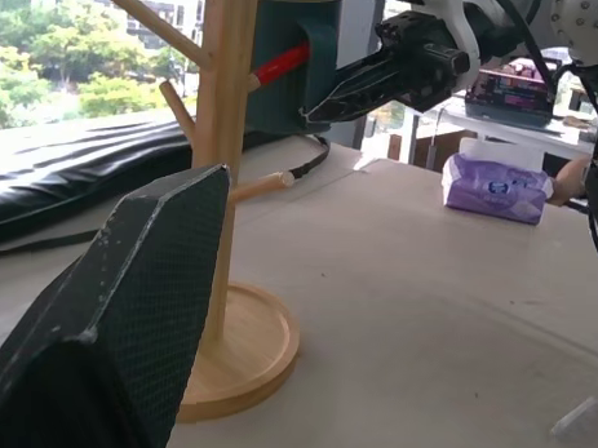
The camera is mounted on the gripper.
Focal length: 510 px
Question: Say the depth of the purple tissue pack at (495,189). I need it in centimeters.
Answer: 63.7 centimeters.

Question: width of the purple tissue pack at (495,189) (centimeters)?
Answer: 6.7 centimeters.

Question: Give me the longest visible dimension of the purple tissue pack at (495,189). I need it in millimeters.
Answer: 131 millimeters.

